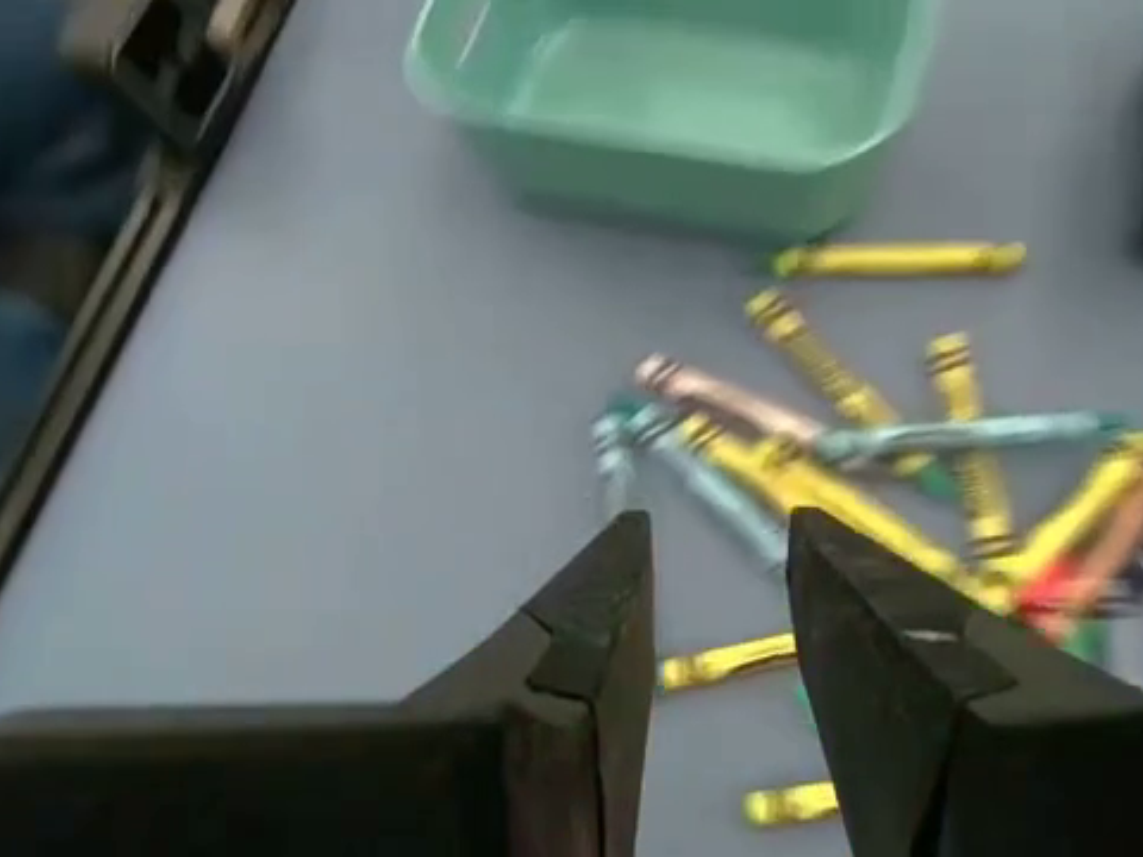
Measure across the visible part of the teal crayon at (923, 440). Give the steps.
Physical span ~ 9.5 cm
Endpoints: (815, 449), (1124, 425)
Span in pixels = sqrt((1124 - 815)**2 + (449 - 425)**2) = 310 px
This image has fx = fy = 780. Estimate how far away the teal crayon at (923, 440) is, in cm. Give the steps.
Depth = focal length * physical span / span in pixels = 780 * 9.5 / 310 = 23.9 cm
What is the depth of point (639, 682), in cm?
8.7
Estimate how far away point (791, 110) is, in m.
0.292
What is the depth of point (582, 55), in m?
0.311
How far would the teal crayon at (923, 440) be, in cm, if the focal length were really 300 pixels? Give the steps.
Depth = focal length * physical span / span in pixels = 300 * 9.5 / 310 = 9.2 cm
